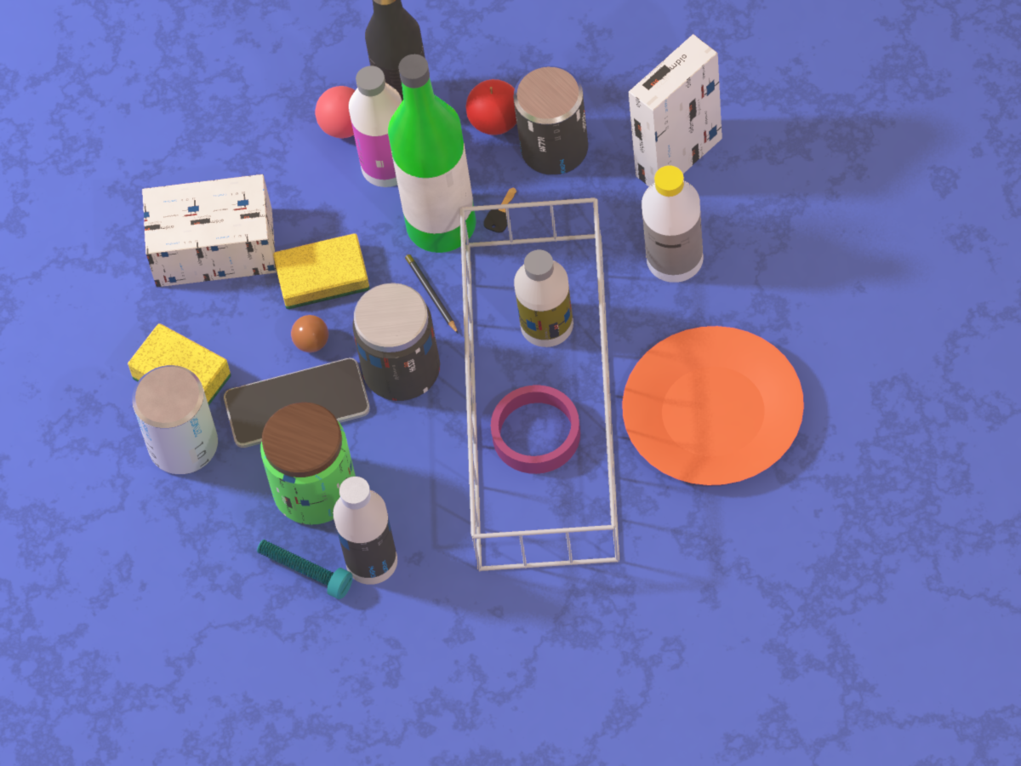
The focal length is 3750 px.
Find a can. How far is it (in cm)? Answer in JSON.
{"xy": [550, 120], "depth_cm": 397.8}
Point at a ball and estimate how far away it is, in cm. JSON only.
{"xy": [335, 111], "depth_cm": 407.1}
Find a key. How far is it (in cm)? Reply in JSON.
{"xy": [499, 215], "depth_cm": 404.9}
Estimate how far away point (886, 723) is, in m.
3.729
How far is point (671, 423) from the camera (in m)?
3.908
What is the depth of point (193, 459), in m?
3.901
